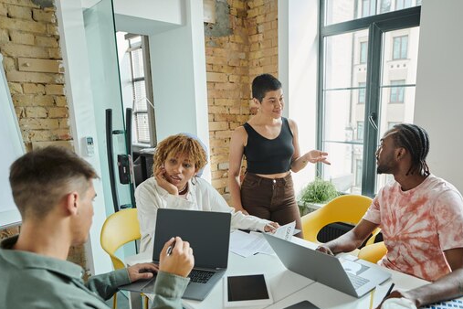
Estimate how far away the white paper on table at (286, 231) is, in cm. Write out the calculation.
Endpoints: (272, 234), (296, 222)
Real span ≈ 13.1 cm
Span in pixels = √((296 − 272)² + (234 − 222)²) = 27 px
Focal length ≈ 370 px
Distance from the camera = focal length × real span / span in pixels = 370 × 13.1 / 27 = 179.5 cm
